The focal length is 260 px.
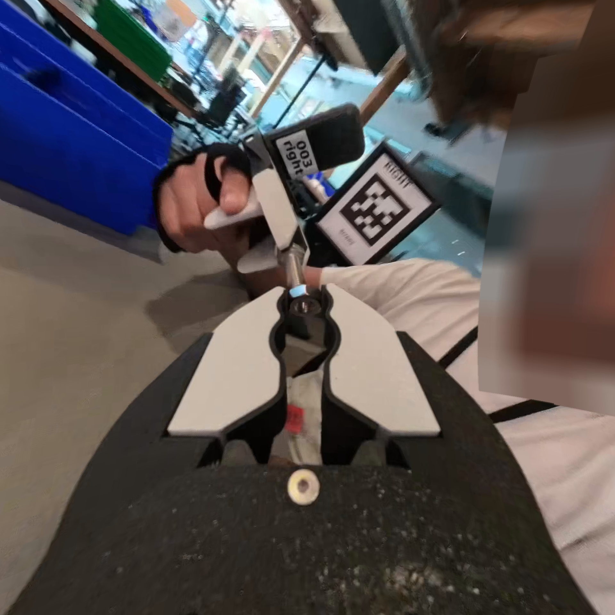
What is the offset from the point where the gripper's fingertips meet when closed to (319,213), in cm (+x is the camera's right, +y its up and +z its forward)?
(4.1, 29.1, 68.4)

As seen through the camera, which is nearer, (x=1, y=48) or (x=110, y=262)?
(x=110, y=262)

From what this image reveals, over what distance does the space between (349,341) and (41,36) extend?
1.741ft

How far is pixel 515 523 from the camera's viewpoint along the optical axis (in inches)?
1.87

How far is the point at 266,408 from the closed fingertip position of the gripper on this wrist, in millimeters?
84

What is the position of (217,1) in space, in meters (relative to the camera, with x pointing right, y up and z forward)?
(-1.266, 4.292, 3.622)

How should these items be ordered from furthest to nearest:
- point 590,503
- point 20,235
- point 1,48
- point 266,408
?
point 1,48
point 590,503
point 20,235
point 266,408

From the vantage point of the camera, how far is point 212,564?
0.132 ft

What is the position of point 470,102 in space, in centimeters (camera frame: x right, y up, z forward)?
(247.0, 312.2, 392.0)

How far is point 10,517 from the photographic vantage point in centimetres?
12.6

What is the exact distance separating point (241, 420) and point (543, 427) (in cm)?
39.7

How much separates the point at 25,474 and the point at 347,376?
0.188 m

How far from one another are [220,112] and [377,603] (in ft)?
13.939

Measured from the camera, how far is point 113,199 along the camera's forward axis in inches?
11.31

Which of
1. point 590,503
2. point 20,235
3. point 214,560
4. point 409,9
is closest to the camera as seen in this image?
point 214,560

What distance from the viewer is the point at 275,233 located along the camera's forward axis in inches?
5.96

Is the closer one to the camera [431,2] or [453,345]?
[453,345]

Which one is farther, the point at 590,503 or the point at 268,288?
the point at 268,288

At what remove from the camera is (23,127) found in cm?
22.7

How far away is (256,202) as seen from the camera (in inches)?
6.64

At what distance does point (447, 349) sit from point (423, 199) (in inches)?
19.25

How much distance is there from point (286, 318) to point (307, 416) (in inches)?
8.43

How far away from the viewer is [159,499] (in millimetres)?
47

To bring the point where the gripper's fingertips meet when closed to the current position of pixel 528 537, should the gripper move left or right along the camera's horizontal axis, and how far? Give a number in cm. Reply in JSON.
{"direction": "right", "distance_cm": 4.1}

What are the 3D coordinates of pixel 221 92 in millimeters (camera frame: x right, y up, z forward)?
(-1035, 2589, 3106)

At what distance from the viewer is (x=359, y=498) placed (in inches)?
1.87

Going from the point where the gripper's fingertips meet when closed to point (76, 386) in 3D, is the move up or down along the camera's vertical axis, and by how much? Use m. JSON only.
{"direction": "down", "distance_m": 0.065}
